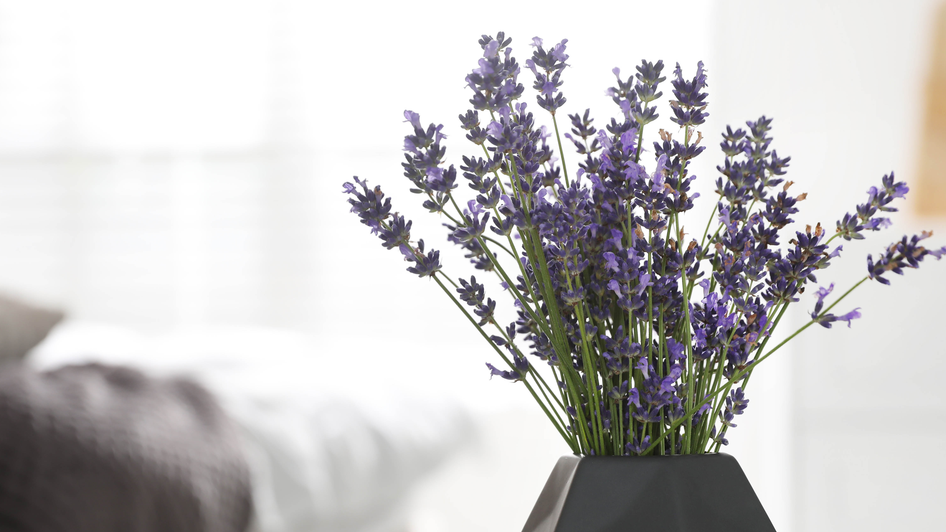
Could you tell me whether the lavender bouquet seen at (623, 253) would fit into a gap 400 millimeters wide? yes
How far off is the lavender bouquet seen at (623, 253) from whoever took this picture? 758 millimeters
